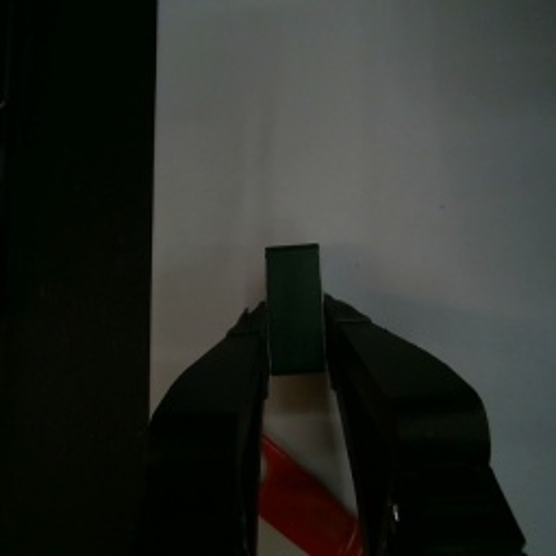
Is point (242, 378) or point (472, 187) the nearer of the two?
point (242, 378)

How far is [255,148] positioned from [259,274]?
0.161 feet

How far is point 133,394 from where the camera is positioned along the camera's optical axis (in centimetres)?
17.3

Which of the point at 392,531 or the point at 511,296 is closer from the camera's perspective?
the point at 392,531

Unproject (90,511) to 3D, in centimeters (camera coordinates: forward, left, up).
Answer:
(17.2, 9.7, -8.9)

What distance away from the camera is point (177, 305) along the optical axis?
176mm

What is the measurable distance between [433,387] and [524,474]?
4.56 inches

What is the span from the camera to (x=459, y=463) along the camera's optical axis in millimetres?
71

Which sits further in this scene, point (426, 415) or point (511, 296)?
point (511, 296)

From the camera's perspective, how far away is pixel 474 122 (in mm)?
164

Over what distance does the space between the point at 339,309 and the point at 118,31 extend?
0.171 meters

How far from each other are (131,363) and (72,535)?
0.072 m

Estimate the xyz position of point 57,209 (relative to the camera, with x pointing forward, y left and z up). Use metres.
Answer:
(0.185, 0.123, 0.028)

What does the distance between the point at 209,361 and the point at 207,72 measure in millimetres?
134

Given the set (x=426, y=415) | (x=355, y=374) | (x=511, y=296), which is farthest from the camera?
(x=511, y=296)

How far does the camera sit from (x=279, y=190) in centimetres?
17.3

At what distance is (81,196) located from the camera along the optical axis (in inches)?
7.25

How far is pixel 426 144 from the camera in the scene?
16.6cm

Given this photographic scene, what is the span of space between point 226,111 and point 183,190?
0.038 metres

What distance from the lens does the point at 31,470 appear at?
0.587 ft

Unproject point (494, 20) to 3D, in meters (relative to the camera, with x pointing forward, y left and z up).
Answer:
(0.167, -0.106, 0.096)

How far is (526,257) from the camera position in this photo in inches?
6.20

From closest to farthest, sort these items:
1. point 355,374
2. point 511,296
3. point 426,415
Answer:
point 426,415 → point 355,374 → point 511,296
